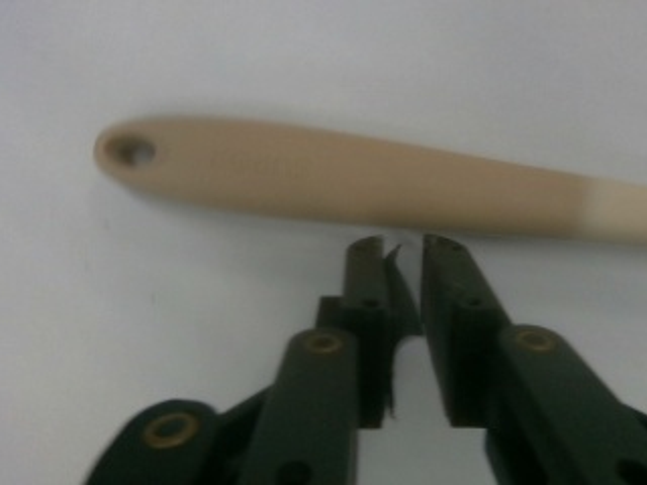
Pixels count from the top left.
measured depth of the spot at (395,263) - 9.7 centimeters
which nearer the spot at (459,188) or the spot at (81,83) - the spot at (459,188)
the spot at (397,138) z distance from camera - 11.7 centimeters
